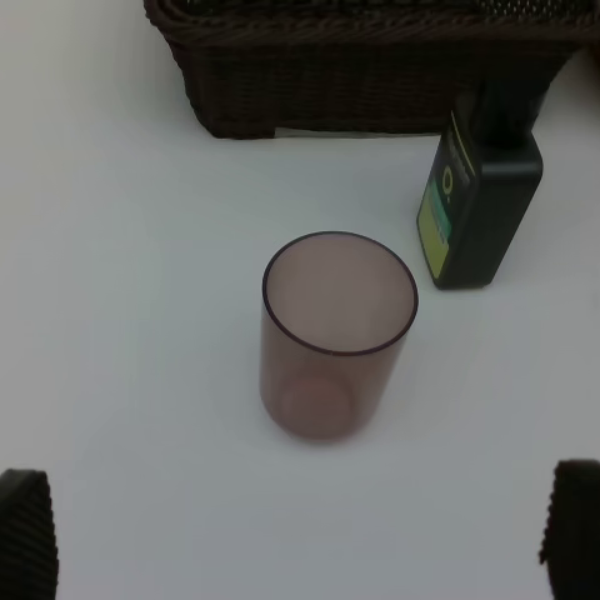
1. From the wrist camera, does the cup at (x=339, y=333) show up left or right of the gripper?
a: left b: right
b
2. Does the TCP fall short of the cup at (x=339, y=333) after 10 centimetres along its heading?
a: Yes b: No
a
